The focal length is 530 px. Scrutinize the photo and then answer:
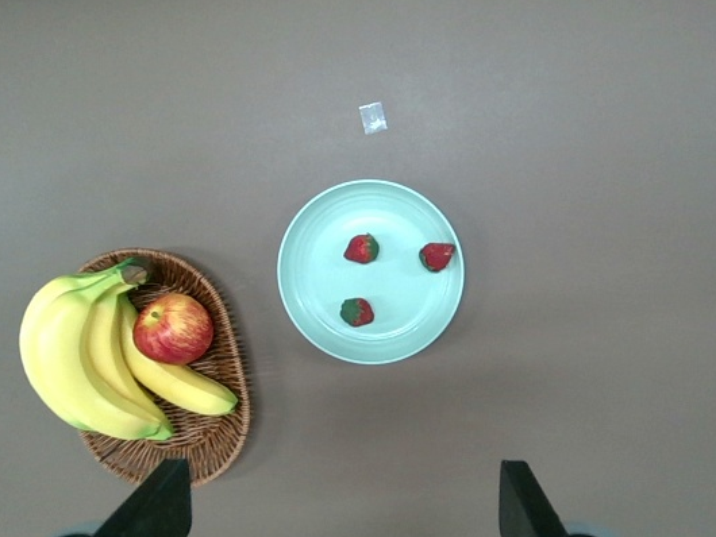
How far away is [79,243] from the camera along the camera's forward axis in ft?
2.01

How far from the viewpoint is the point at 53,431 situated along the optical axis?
64.5 cm

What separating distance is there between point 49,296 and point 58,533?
347 mm

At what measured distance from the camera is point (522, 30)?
535 mm

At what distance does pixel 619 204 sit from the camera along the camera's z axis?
545 millimetres

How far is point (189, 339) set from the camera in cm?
55.4

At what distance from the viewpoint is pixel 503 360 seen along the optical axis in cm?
57.8

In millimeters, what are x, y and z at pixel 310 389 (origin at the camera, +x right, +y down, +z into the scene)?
(-55, 139, 605)

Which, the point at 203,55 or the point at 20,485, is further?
the point at 20,485

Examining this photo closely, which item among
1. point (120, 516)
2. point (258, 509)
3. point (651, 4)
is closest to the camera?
point (120, 516)

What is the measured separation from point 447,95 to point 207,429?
463 millimetres

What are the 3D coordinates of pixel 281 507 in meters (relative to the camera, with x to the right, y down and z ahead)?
(-0.091, 0.288, 0.626)

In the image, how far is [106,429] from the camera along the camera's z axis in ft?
1.74

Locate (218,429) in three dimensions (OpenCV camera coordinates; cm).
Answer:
(-16.1, 18.7, 60.8)

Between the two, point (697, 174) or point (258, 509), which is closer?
point (697, 174)

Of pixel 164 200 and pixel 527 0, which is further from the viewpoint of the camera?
pixel 164 200

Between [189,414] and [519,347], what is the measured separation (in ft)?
1.27

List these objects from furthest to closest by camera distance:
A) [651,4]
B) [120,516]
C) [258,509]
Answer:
[258,509] > [651,4] > [120,516]

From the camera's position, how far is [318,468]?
615 millimetres

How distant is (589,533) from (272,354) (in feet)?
1.38

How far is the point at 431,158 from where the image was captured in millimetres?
560

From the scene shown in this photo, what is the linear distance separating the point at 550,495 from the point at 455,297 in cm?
26.3

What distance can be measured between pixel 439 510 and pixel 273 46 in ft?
1.82
